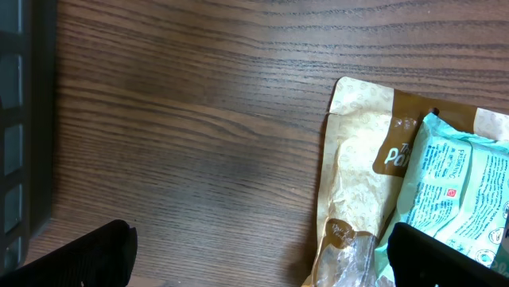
Only counting the approach direction, the tan snack bag at <377, 115> is forward of the fingertip plane by 0.107 metres.
The side offset from the fingertips to the pale green packet at <453, 198> works out to 0.136 metres to the right.
Relative to where the jaws point in the wrist view, the tan snack bag at <377, 115> is 0.008 metres up.
Along where the gripper points, the separation between its tips and the pale green packet at <453, 198> is 0.070 metres.
The tan snack bag at <377, 115> is positioned to the gripper's right.
